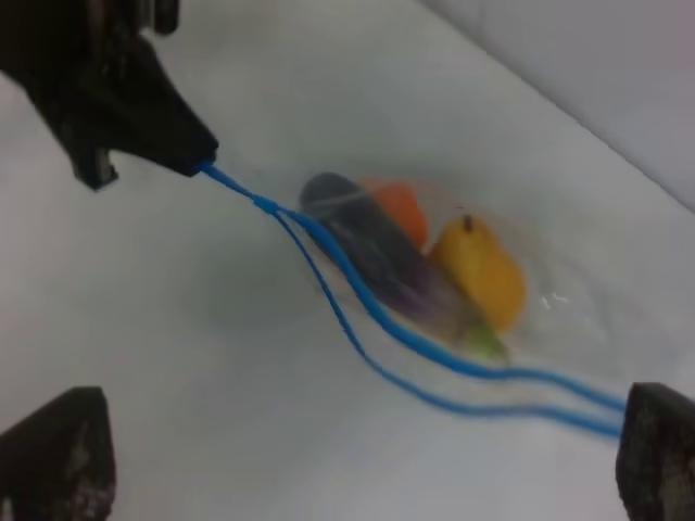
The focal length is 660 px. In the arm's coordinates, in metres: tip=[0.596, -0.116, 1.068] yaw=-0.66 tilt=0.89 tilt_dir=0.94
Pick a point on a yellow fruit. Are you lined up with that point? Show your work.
Yellow fruit: pixel (478, 272)
Where the gripper would land if it went straight down: below the picture
Error right in the picture ≈ 0.083 m
Error up in the picture ≈ 0.170 m
Picture right, in the arm's axes = (cos(yaw), sin(yaw)) = (cos(-0.66), sin(-0.66)) = (0.790, -0.613)
Picture up, in the arm's axes = (-sin(yaw), cos(yaw)) = (0.613, 0.790)
Move = error right × picture right + error up × picture up = 0.083 × (0.790, -0.613) + 0.170 × (0.613, 0.790) = (0.170, 0.083) m
Target = tip + move = (0.596, -0.116) + (0.170, 0.083) = (0.766, -0.033) m
Distance to move = √(0.170² + 0.083²) = 0.189 m
Lined up (within 0.02 m)? 0.189 ≥ 0.02, so no
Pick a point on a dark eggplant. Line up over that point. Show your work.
Dark eggplant: pixel (369, 244)
Where the gripper would land if it went straight down: below the picture
Error right in the picture ≈ 0.012 m
Error up in the picture ≈ 0.192 m
Picture right, in the arm's axes = (cos(yaw), sin(yaw)) = (cos(-0.66), sin(-0.66)) = (0.790, -0.613)
Picture up, in the arm's axes = (-sin(yaw), cos(yaw)) = (0.613, 0.790)
Move = error right × picture right + error up × picture up = 0.012 × (0.790, -0.613) + 0.192 × (0.613, 0.790) = (0.127, 0.144) m
Target = tip + move = (0.596, -0.116) + (0.127, 0.144) = (0.723, 0.028) m
Distance to move = √(0.127² + 0.144²) = 0.192 m
Lined up already (within 0.02 m)? 0.192 ≥ 0.02, so no
